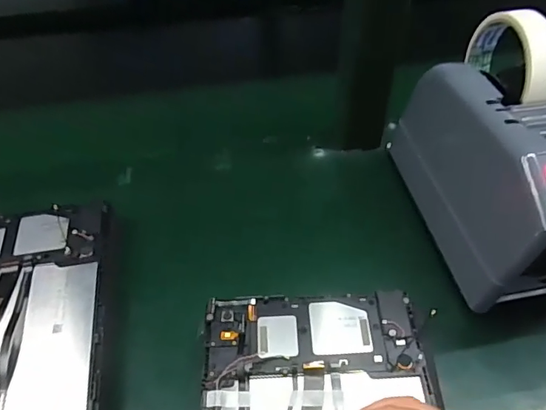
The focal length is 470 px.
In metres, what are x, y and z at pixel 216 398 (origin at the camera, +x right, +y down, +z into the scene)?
(-0.036, 0.124, 0.292)

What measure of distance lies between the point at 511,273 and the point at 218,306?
0.20 metres

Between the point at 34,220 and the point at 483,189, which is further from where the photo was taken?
the point at 34,220

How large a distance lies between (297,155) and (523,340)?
10.29 inches

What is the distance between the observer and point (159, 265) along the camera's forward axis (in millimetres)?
373

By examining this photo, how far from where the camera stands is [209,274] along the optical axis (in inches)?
14.80

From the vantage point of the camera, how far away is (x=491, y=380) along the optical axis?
0.33 m

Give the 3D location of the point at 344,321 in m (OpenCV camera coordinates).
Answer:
(0.051, 0.083, 0.328)

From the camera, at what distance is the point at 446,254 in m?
0.37

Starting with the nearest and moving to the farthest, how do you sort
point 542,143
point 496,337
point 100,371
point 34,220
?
point 542,143
point 100,371
point 496,337
point 34,220

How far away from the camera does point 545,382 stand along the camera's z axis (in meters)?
0.32

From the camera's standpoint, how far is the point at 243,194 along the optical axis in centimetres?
44.0

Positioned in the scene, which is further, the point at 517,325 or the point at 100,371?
the point at 517,325

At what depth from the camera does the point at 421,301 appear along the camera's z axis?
1.207 feet

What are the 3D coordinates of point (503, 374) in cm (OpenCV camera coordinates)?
(16.8, 12.4, 32.9)

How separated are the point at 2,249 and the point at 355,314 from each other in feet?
0.94

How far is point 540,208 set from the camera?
10.60 inches

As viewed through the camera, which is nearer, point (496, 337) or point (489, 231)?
point (489, 231)

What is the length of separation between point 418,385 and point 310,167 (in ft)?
0.77

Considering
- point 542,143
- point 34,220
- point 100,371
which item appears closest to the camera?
point 542,143

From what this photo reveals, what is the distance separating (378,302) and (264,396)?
10.5 cm

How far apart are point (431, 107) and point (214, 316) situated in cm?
23.8

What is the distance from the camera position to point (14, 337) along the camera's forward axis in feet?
1.08
